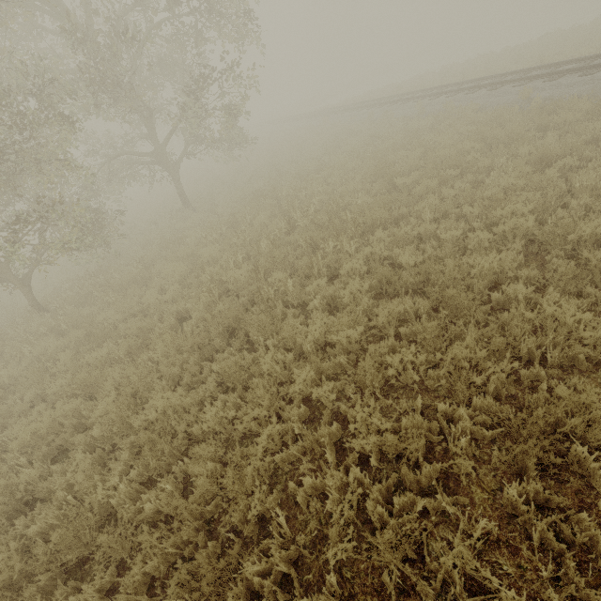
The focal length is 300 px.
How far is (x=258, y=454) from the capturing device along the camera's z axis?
3764mm

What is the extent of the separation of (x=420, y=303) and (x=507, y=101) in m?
12.3

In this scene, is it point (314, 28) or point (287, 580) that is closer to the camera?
point (287, 580)

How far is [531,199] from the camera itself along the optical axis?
618 centimetres

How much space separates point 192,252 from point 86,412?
6452 millimetres

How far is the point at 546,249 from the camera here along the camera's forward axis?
554cm

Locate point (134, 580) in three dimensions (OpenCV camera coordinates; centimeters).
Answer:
(-181, 306, 328)

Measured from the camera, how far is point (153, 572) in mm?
3381

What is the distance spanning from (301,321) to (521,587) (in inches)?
169

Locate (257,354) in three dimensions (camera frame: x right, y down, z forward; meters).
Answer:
(-0.80, 1.01, 5.64)

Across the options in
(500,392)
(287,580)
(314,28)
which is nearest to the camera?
(287,580)

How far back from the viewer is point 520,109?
10602mm

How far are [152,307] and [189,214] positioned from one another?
882cm

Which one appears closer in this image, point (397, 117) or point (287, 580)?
point (287, 580)

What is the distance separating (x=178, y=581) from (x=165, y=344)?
13.0ft

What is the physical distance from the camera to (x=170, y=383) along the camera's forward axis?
577 cm

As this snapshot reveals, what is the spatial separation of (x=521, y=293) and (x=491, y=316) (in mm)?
711

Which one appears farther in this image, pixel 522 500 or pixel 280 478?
pixel 280 478

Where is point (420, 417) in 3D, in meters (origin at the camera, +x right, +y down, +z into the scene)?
(1.40, 1.36, 3.50)

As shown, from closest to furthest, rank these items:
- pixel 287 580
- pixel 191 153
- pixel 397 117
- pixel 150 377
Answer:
pixel 287 580, pixel 150 377, pixel 191 153, pixel 397 117

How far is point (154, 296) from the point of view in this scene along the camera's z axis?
27.6 feet
